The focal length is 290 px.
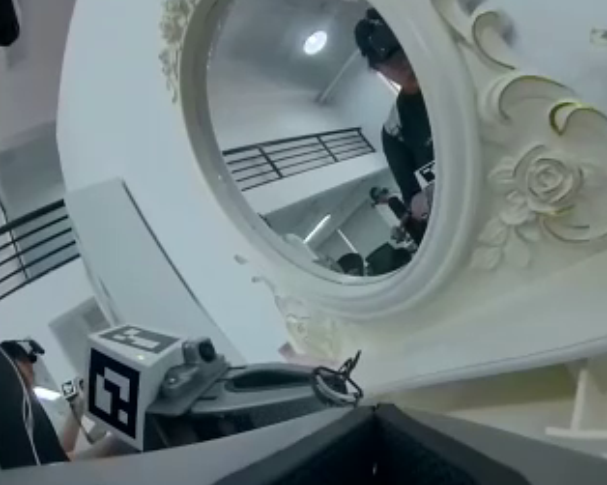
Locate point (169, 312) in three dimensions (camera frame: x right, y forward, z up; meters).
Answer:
(-0.510, 1.077, -0.252)

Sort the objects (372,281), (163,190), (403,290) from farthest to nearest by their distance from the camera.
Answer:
(163,190) → (372,281) → (403,290)

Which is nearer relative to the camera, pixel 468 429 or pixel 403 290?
pixel 468 429

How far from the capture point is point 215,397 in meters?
0.195

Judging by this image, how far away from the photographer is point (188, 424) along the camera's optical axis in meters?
0.178

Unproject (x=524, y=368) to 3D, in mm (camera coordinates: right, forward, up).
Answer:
(180, 185, -105)

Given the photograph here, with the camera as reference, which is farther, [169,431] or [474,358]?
[474,358]

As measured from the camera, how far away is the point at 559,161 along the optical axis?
194mm

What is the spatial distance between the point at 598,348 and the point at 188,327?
3.828 ft

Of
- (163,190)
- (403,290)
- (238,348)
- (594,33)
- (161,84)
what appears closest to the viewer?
(594,33)

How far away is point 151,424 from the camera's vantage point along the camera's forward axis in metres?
0.171

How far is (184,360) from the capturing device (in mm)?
229

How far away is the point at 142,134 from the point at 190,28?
477 millimetres

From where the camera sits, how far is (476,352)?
0.820 ft

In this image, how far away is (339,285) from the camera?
0.510 m

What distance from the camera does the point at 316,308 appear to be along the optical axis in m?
0.546

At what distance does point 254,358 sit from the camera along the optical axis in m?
1.021

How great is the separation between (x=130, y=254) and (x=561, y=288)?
4.270 feet

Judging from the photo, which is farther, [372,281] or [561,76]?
[372,281]

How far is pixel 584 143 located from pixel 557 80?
0.064 meters

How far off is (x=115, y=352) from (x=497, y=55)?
0.396 m

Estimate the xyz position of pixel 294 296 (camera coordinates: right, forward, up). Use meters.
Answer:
(-0.019, 0.577, -0.106)

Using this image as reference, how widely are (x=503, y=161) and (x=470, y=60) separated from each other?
10.6cm
